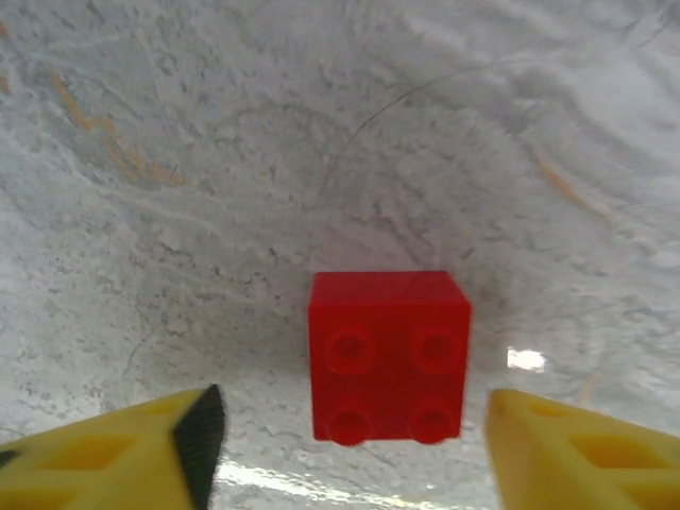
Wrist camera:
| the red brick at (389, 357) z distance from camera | 3.3 in |
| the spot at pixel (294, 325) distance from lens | 4.0 in |
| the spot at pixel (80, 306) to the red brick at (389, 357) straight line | 2.9 in |
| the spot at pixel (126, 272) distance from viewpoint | 3.8 in |
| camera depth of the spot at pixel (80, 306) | 3.9 in |
